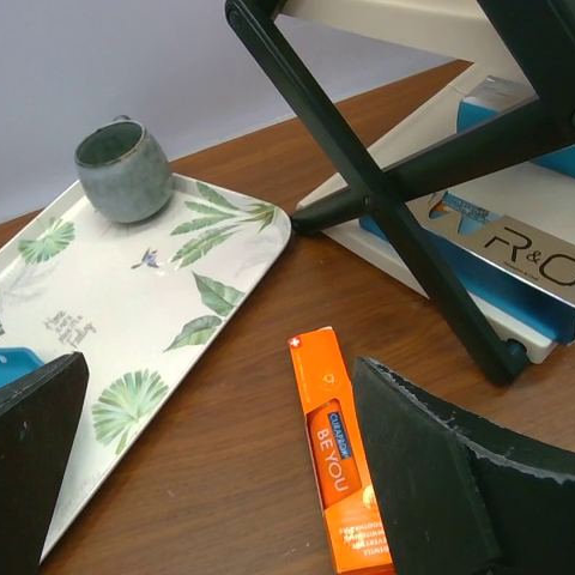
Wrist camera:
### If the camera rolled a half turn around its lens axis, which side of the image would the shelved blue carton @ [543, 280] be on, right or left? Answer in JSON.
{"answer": "left"}

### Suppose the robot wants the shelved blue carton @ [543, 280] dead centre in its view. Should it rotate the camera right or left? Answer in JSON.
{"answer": "right"}

